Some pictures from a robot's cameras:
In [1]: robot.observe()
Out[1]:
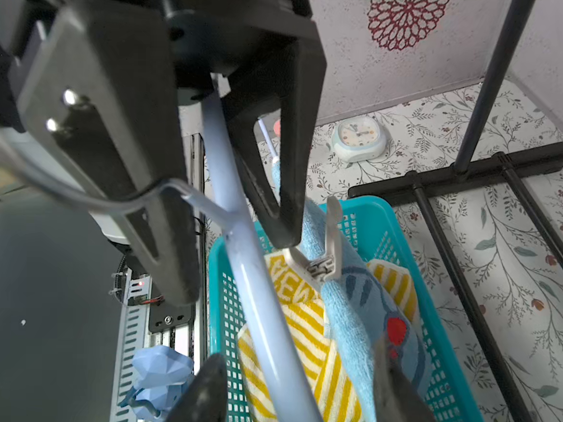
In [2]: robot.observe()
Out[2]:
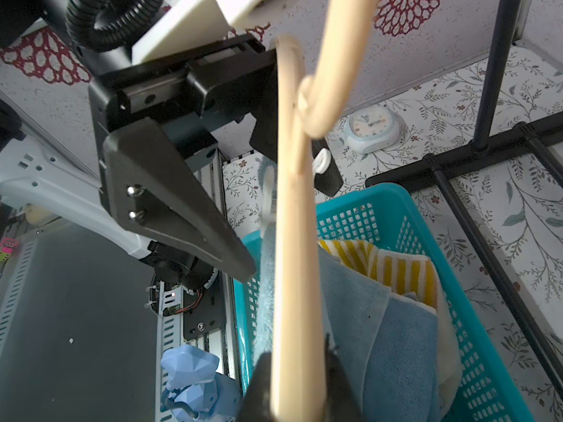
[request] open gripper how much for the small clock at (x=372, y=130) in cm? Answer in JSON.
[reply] {"value_cm": 11.4}
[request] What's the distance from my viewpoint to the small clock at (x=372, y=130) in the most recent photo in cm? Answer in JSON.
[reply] {"value_cm": 63.8}
